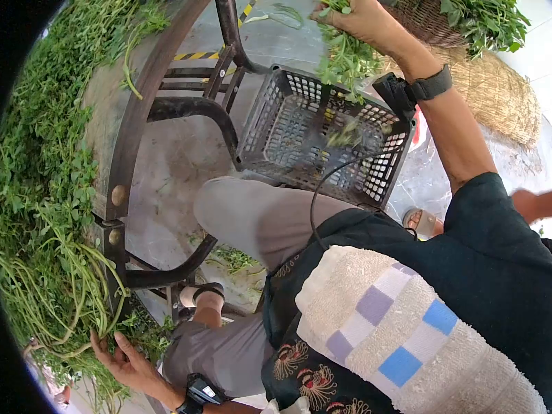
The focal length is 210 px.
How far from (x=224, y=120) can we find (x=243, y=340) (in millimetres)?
612

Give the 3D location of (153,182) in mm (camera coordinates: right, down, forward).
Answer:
(-709, -138, 1073)

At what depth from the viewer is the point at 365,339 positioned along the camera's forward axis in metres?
0.121

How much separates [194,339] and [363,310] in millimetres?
355

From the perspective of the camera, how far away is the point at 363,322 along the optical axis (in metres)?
0.131

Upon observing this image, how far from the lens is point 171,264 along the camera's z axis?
107.4 centimetres

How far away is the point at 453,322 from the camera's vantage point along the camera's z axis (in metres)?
0.080

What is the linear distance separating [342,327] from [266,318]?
23.8 centimetres

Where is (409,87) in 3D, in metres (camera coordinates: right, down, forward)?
(0.151, -0.146, 0.186)

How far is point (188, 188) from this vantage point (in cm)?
103.5

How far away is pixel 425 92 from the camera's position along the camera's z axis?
0.562ft

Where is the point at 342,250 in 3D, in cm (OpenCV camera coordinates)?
(6.1, 4.0, 18.5)

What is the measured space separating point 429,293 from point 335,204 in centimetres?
29.3

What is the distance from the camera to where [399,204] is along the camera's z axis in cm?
87.9

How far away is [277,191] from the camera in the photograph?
0.400 metres

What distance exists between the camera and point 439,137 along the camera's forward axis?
0.202 m

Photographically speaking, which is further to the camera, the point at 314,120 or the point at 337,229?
the point at 314,120

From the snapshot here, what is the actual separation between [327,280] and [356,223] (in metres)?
0.180

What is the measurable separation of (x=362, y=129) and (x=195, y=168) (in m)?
0.814
